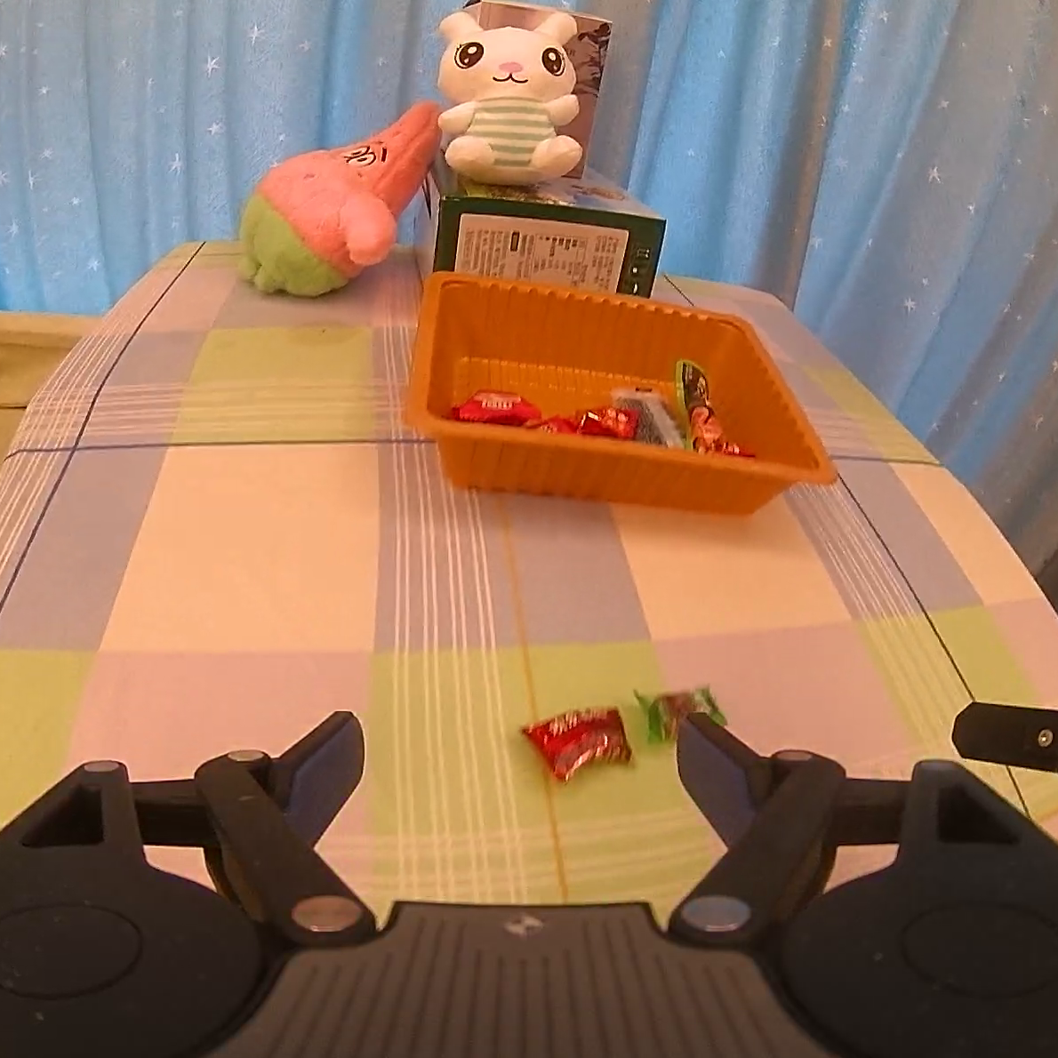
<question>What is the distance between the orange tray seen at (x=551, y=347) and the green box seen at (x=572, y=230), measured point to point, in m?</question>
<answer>0.11</answer>
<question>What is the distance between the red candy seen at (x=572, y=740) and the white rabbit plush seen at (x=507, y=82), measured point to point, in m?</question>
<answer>0.52</answer>
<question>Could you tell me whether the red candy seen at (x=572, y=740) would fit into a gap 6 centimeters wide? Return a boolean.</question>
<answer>True</answer>
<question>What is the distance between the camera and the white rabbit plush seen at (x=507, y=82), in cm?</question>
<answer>46</answer>
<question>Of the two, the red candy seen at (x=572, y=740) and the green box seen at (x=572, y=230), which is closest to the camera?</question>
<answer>red candy</answer>
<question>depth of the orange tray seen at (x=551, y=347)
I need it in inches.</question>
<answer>21</answer>
